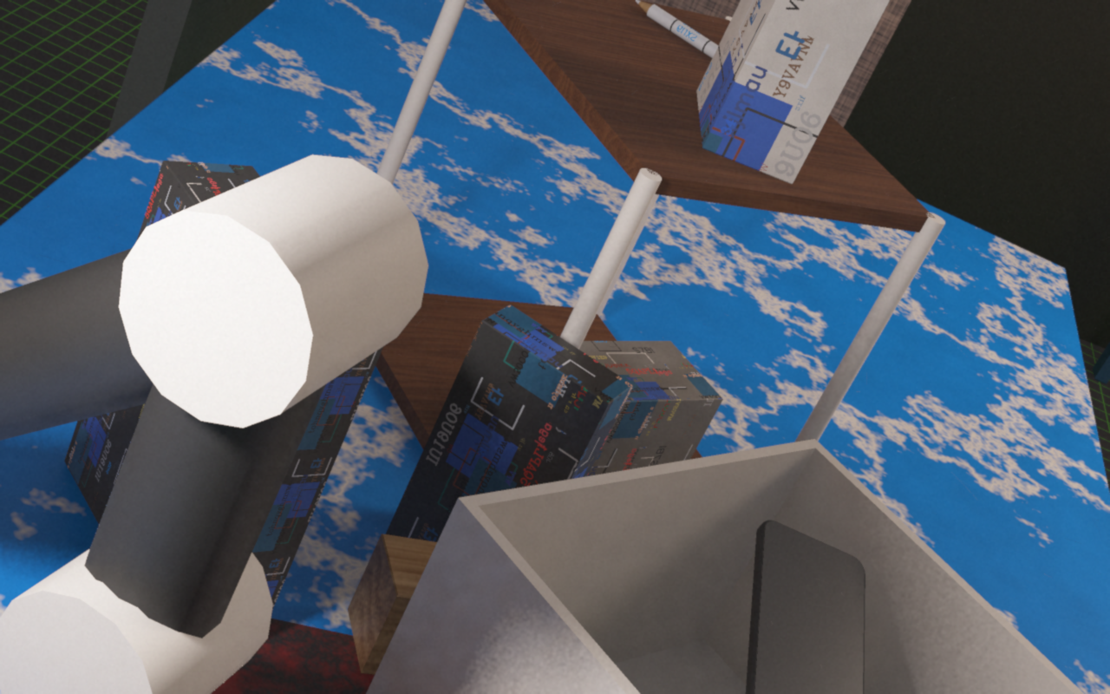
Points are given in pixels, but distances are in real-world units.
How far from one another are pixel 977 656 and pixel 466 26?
3.759 ft

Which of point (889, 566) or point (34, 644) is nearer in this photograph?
point (34, 644)

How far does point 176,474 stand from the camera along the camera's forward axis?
70.3 cm

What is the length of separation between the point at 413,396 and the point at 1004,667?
0.468 m

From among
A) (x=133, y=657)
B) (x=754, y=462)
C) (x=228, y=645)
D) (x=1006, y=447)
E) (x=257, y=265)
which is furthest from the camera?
(x=1006, y=447)

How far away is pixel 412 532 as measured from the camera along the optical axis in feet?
3.727

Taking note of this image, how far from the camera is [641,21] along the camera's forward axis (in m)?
1.279

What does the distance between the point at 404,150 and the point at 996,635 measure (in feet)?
1.837

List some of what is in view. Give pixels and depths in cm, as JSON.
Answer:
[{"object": "box", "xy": [511, 422], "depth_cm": 107.7}]

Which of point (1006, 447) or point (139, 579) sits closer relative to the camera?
point (139, 579)

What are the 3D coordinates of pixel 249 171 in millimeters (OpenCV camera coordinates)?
(-175, -100, 1005)

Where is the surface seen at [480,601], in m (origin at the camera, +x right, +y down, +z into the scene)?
(-0.038, 0.130, 0.901)

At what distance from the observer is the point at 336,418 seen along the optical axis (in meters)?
0.929

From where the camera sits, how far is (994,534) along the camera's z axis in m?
1.479

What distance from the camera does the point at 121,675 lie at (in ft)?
2.402

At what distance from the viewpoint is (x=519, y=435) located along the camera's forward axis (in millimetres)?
1077

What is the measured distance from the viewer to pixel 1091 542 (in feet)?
5.047

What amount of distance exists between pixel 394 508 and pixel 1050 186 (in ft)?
10.583
